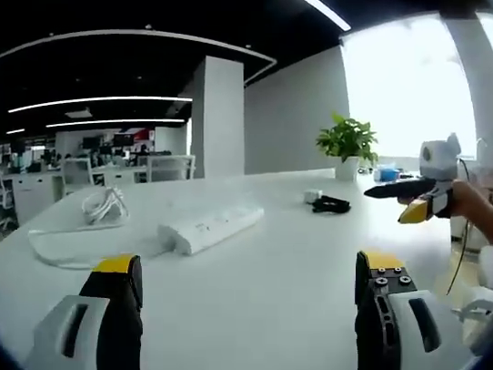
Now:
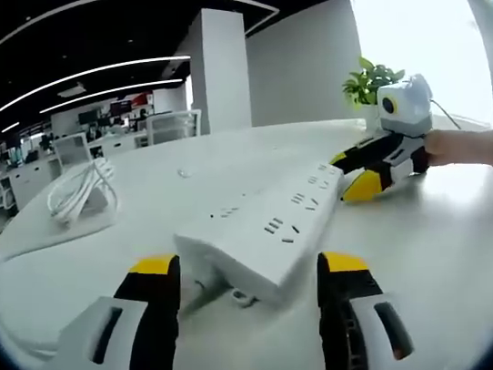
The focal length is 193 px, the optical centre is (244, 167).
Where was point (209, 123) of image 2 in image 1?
[204, 167]
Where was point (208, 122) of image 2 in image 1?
[203, 166]
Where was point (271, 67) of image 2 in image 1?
[266, 117]
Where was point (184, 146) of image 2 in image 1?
[177, 186]
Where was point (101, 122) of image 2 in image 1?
[103, 150]
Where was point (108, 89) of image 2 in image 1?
[113, 119]
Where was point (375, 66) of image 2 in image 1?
[345, 121]
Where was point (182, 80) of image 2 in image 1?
[184, 121]
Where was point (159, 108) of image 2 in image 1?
[160, 146]
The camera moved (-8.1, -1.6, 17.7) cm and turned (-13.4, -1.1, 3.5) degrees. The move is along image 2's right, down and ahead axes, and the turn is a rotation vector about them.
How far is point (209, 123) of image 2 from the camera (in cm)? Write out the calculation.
In image 1: (204, 167)
Lens distortion: small
Corrected for the turn = (204, 167) rotated by (13.4, 1.1, -3.5) degrees = (206, 124)
Shift in x = 206 - 209 = -3 px, too small to triangulate
Depth by eye: about 305.8 cm
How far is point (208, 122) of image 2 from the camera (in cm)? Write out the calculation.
In image 1: (203, 166)
Lens distortion: small
Corrected for the turn = (203, 166) rotated by (13.4, 1.1, -3.5) degrees = (204, 123)
Shift in x = 204 - 208 = -4 px, too small to triangulate
Depth by eye: about 305.4 cm
